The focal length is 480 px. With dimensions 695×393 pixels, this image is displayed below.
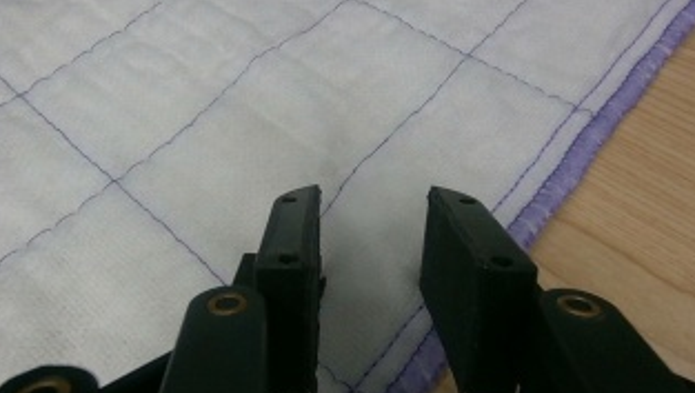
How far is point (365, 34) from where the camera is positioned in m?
0.15

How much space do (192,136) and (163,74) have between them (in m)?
0.03

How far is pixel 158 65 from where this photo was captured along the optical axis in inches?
5.73

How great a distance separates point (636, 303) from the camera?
111mm

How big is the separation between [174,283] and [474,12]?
0.13m

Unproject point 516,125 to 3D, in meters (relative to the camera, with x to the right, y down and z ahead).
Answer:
(0.047, -0.020, 0.136)

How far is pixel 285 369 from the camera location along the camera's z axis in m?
0.07

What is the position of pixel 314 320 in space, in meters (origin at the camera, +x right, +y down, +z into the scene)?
(-0.005, 0.020, 0.076)

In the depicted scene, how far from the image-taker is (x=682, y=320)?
109mm

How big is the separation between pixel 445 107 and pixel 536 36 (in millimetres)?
45

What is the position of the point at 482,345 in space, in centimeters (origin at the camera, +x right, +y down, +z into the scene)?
(2.0, 2.2, 7.2)

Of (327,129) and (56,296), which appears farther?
(327,129)

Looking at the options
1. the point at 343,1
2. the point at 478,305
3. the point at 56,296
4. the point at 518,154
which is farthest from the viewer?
the point at 343,1

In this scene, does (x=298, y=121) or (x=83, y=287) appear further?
(x=298, y=121)

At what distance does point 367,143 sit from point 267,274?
0.228 ft

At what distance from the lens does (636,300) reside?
0.365 ft

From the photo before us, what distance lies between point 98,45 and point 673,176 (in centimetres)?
17.1

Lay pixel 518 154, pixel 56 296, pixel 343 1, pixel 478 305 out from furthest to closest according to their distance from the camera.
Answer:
1. pixel 343 1
2. pixel 518 154
3. pixel 56 296
4. pixel 478 305

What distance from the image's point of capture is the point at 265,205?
12.0cm

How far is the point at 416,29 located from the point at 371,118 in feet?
0.13

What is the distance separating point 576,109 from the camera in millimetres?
140

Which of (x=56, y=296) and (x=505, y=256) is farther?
(x=56, y=296)

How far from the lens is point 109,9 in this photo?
6.29 inches
